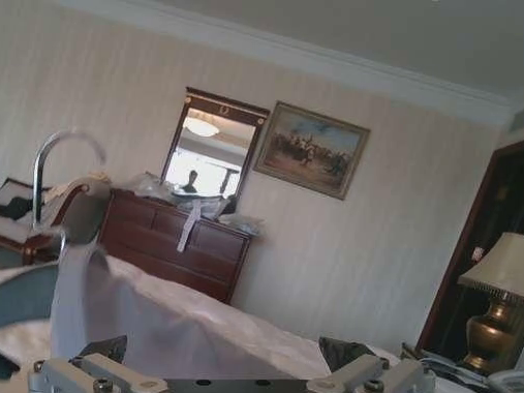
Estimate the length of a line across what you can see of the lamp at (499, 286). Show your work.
Actual size ~ 60.2 cm
Edge pixels: (499, 240), (499, 357)
Size in the image = 357 - 240 = 117 px
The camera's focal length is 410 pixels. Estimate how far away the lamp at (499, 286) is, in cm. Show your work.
Depth = focal length * actual size / size in the image = 410 * 60.2 / 117 = 211.0 cm
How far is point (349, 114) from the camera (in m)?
3.39
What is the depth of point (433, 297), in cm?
336.9
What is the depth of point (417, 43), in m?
2.88
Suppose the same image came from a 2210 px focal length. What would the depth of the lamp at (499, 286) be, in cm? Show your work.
Depth = focal length * actual size / size in the image = 2210 * 60.2 / 117 = 1137.1 cm
